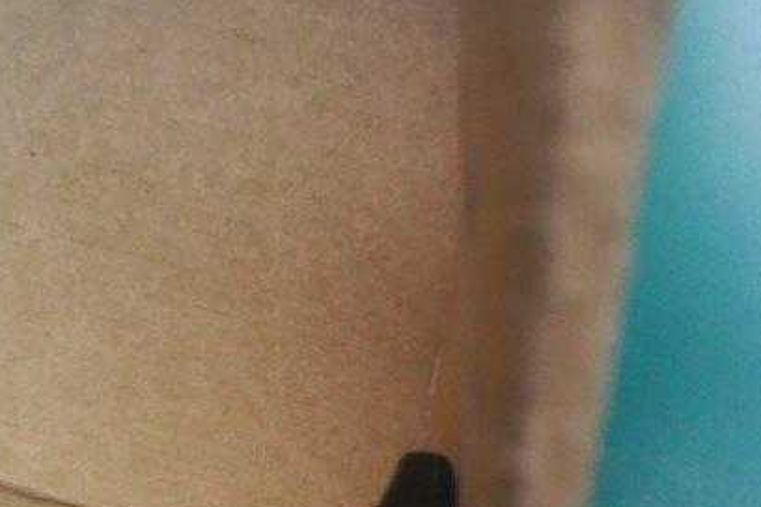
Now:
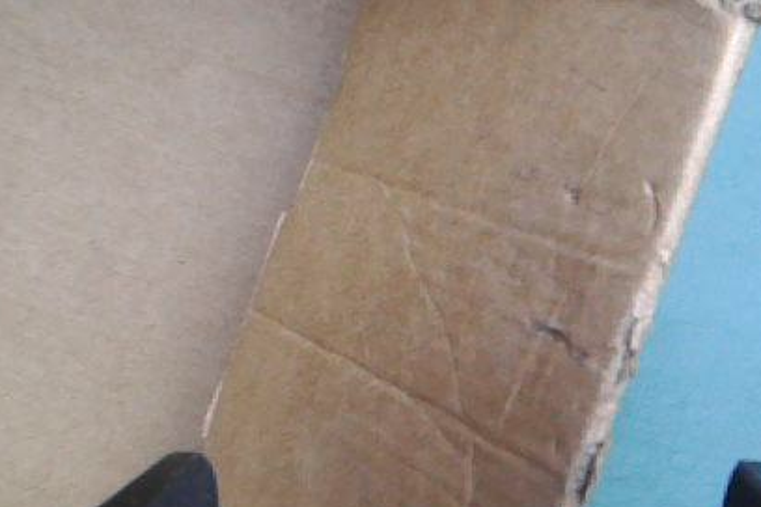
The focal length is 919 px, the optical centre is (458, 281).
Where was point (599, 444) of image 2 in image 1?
moved
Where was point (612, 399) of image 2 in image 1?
moved
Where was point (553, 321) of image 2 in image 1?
moved
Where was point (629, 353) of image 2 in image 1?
moved
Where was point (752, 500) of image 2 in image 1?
on the gripper
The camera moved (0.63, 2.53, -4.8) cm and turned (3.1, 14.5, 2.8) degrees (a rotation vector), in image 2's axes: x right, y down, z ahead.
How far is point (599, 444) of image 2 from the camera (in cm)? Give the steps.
Match in image 1: it moved, so can't triangulate
Depth ≈ 14.7 cm
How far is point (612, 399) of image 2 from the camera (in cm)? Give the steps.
Match in image 1: it moved, so can't triangulate
Depth ≈ 14.6 cm
